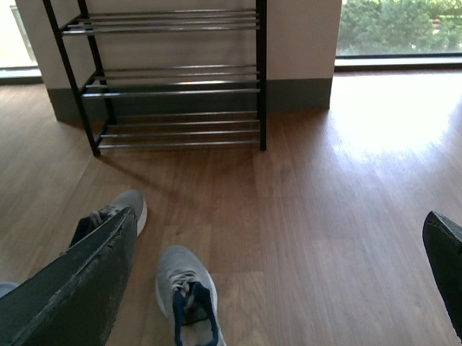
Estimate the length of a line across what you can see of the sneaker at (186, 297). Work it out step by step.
Actual size ≈ 9.9 cm
Opposite edges: (158, 302), (216, 292)
Size in pixels = √((216 − 158)² + (302 − 292)²) = 59 px
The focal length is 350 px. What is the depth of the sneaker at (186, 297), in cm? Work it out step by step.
Distance = focal length × actual size ÷ size in pixels = 350 × 9.9 ÷ 59 = 58.7 cm
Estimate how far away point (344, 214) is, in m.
0.804
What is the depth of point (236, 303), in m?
0.631
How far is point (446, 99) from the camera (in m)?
1.295
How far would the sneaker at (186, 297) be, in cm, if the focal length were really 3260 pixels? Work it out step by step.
Distance = focal length × actual size ÷ size in pixels = 3260 × 9.9 ÷ 59 = 547.0 cm
